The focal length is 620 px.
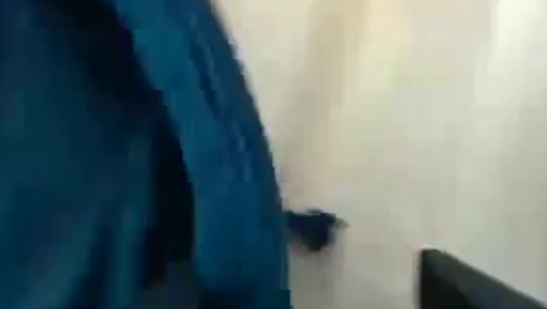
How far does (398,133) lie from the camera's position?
0.150m

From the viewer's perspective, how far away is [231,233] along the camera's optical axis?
8.8 cm

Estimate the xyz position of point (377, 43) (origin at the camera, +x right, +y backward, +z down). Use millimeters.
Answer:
(26, -159, -28)

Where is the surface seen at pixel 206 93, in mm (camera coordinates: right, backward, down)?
(-10, -91, -9)

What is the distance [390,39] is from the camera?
0.521 ft

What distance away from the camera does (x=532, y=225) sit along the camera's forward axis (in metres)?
0.138

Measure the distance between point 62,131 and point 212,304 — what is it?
0.075 metres

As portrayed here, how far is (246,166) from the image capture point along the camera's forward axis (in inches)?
3.53

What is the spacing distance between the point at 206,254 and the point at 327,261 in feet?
0.191

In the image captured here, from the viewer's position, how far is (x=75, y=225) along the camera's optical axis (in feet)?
0.467

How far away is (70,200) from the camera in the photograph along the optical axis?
143 mm

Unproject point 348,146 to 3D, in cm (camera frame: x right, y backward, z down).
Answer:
(1.8, -15.1, -0.2)

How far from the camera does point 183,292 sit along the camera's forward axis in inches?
3.37

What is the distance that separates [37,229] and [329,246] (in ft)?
0.222

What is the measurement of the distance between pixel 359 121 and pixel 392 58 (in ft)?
0.062

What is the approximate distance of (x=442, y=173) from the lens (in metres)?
0.145

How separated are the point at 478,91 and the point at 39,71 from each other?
0.105 m
